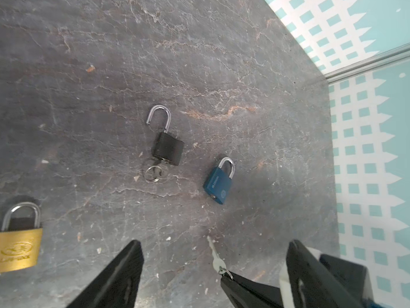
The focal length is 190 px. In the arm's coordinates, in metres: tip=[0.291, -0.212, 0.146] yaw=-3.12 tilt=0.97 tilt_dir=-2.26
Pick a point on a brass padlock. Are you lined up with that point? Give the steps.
Brass padlock: at (15, 250)
Where the gripper would land if lowered vertically: (116, 219)
Error right in the image ≈ -0.068 m
Error up in the image ≈ -0.011 m
Image right, in the arm's axes = (cos(yaw), sin(yaw)) = (cos(-3.12), sin(-3.12)) = (-1.000, -0.022)
Image up, in the arm's axes = (-sin(yaw), cos(yaw)) = (0.022, -1.000)
Move = error right × image right + error up × image up = -0.068 × (-1.000, -0.022) + (-0.011) × (0.022, -1.000) = (0.068, 0.012) m
New position = tip + move = (0.291, -0.212) + (0.068, 0.012) = (0.359, -0.200) m
Length of the move = √(0.068² + 0.012²) = 0.069 m
Lined up (within 0.02 m)? 0.069 ≥ 0.02, so no
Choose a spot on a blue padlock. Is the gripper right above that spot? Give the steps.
Blue padlock: at (217, 183)
Where the gripper would land if lowered vertically: (116, 219)
Error right in the image ≈ 0.125 m
Error up in the image ≈ 0.031 m
Image right, in the arm's axes = (cos(yaw), sin(yaw)) = (cos(-3.12), sin(-3.12)) = (-1.000, -0.022)
Image up, in the arm's axes = (-sin(yaw), cos(yaw)) = (0.022, -1.000)
Move = error right × image right + error up × image up = 0.125 × (-1.000, -0.022) + 0.031 × (0.022, -1.000) = (-0.124, -0.034) m
New position = tip + move = (0.291, -0.212) + (-0.124, -0.034) = (0.167, -0.246) m
Length of the move = √((-0.124)² + (-0.034)²) = 0.129 m
Lined up (within 0.02 m)? 0.129 ≥ 0.02, so no
